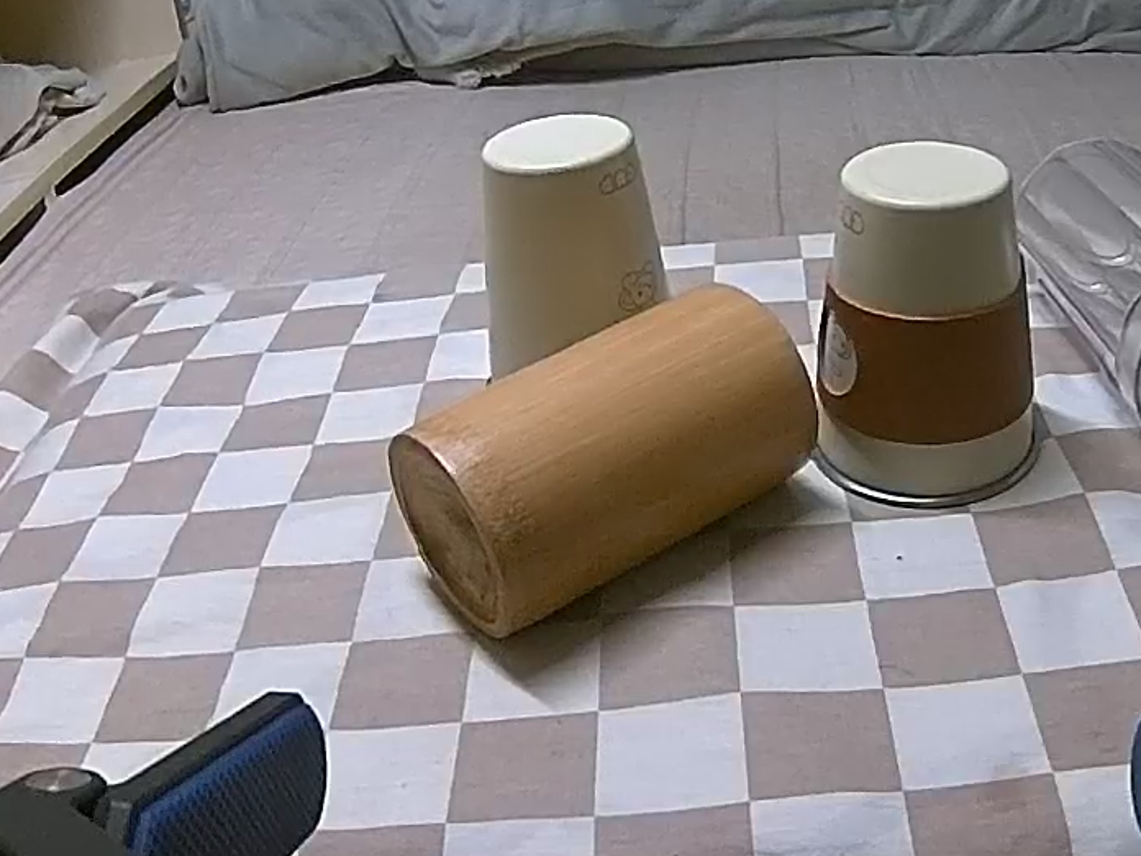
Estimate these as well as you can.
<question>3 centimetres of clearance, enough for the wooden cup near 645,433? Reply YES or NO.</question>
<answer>NO</answer>
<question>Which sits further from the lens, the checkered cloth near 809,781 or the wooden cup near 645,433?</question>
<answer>wooden cup</answer>
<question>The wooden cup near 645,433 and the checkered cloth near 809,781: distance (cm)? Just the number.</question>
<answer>11.2</answer>
